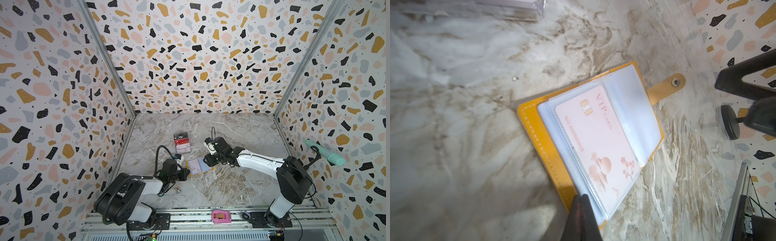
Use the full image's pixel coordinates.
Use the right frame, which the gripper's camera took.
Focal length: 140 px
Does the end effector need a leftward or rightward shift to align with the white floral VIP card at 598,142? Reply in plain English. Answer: Relative to the gripper, the white floral VIP card at 598,142 is on the right.
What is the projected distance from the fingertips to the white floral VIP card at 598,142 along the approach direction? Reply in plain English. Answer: The approach depth from the fingertips to the white floral VIP card at 598,142 is about 1.2 in.
